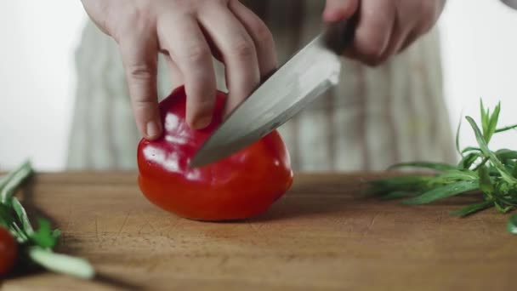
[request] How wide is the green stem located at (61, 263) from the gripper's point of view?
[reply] approximately 1 cm
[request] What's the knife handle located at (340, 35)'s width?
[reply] approximately 2 cm
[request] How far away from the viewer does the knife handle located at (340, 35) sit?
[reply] approximately 68 cm
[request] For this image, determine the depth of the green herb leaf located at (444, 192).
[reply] approximately 66 cm
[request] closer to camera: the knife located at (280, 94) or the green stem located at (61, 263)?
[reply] the green stem
